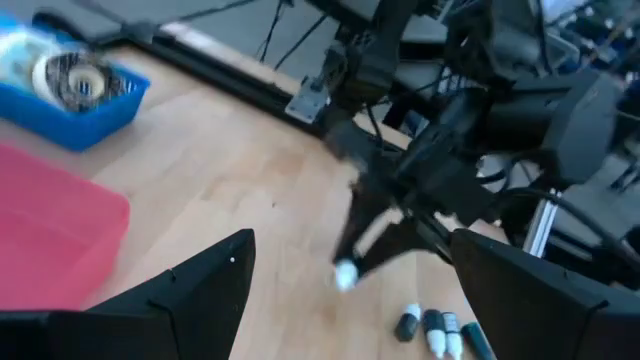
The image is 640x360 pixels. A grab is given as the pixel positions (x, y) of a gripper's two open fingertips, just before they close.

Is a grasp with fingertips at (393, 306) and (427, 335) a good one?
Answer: No

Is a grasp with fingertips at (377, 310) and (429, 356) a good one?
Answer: Yes

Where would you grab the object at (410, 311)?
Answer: [[392, 312], [420, 337]]

